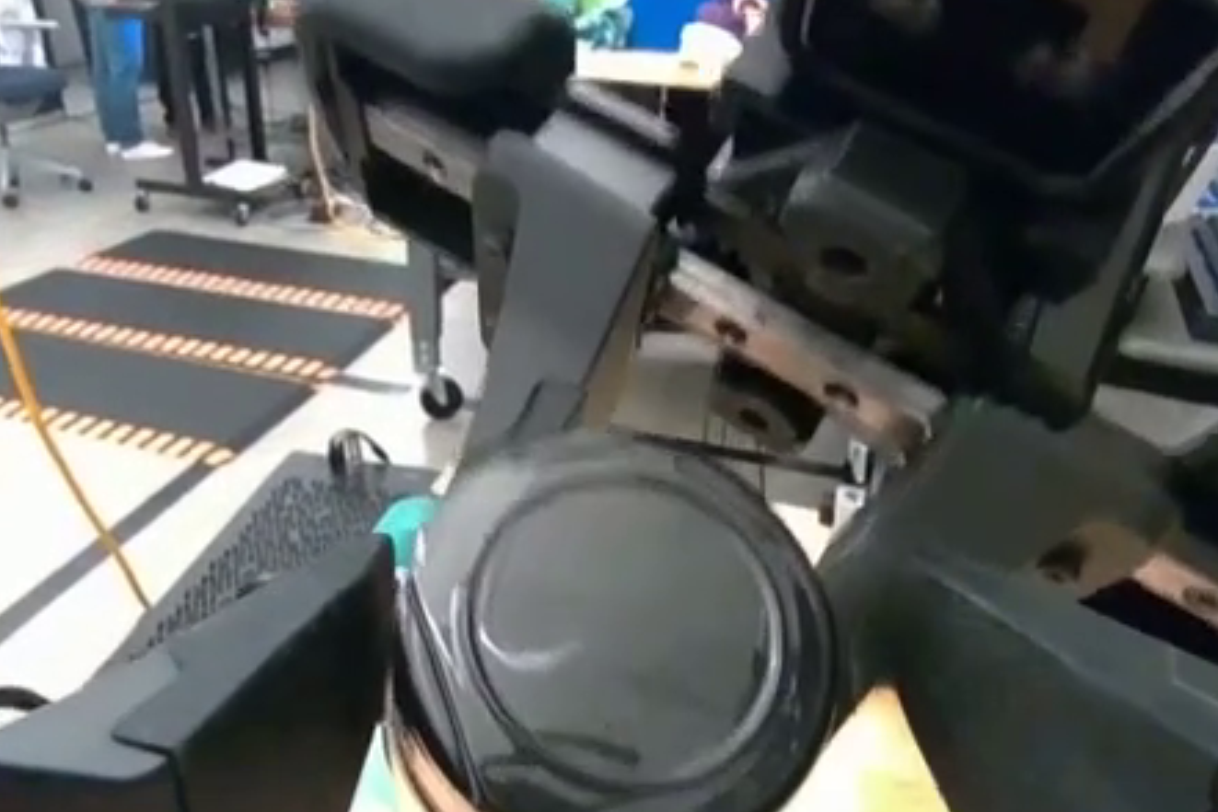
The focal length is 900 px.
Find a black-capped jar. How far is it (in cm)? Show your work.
Pixel: (609, 722)
Endpoints: (393, 675), (832, 675)
Size in pixels = 832 - 393 = 439 px
Real size: about 4.3 cm
Distance = focal length * real size / size in pixels = 900 * 4.3 / 439 = 8.8 cm
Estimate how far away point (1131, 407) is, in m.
0.87
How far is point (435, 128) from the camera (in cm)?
15.2
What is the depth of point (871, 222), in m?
0.12
